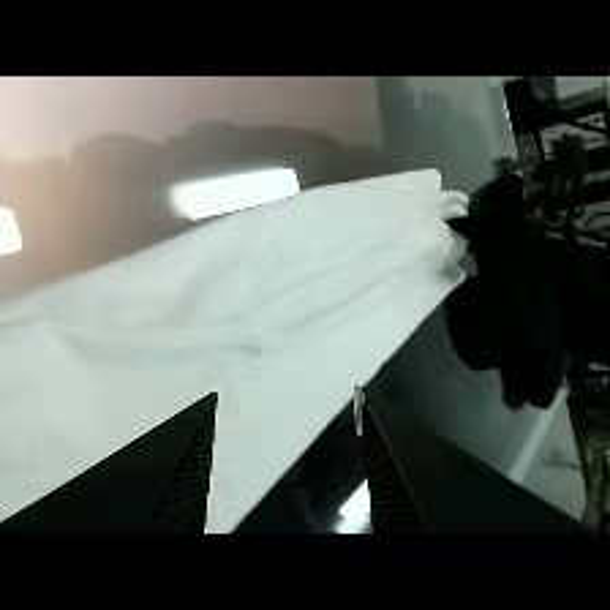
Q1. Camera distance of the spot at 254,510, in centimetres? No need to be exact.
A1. approximately 47 cm

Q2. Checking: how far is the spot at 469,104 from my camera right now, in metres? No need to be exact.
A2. approximately 0.98 m

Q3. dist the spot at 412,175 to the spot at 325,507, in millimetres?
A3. approximately 414 mm

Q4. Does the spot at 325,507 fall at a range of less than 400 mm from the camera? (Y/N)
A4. N

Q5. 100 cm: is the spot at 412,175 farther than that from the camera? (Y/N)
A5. N

